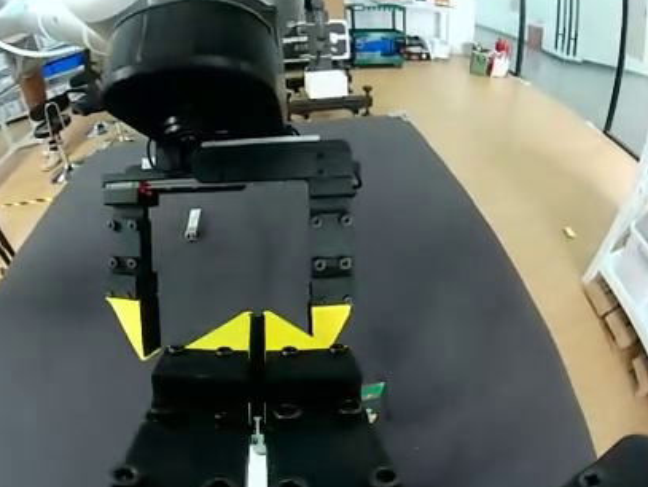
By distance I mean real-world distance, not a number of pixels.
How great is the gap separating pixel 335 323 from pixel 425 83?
3.25m

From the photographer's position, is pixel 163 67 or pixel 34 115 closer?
pixel 163 67

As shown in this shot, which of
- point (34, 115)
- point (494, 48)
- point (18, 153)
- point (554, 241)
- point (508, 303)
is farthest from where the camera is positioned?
point (494, 48)

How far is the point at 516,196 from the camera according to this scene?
1608mm

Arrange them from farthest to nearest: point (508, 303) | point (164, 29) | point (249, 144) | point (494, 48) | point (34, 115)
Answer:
point (494, 48) > point (34, 115) > point (508, 303) > point (249, 144) > point (164, 29)

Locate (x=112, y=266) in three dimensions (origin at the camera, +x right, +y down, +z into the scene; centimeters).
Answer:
(-11.3, 1.6, 15.6)

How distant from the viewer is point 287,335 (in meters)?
0.10

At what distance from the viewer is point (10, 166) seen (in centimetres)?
215.4

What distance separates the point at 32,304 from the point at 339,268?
1.296 ft

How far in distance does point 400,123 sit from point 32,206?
94.87 inches

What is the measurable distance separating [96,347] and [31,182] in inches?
106.94

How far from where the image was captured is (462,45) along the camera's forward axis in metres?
3.61

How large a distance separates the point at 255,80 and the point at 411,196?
14.81 inches

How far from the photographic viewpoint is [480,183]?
1694 mm

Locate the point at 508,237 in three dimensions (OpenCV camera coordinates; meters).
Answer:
(0.860, 0.004, 1.396)

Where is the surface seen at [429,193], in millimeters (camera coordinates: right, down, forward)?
(148, -66, 450)

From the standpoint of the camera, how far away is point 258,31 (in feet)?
0.33

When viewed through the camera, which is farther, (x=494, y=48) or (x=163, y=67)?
(x=494, y=48)

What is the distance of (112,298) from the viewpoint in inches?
6.08

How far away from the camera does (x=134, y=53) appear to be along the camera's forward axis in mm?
81

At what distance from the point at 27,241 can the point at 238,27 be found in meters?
0.53

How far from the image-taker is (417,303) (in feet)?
1.06

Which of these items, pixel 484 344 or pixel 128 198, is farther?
pixel 484 344
